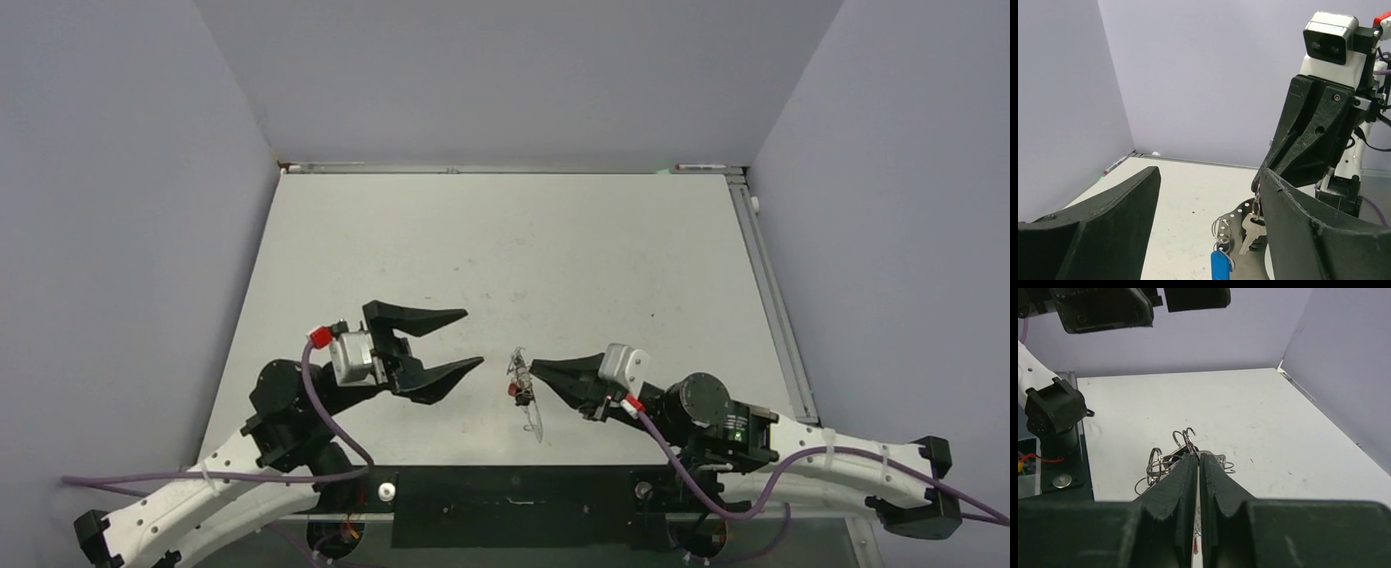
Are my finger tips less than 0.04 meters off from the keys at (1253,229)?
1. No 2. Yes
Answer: 1
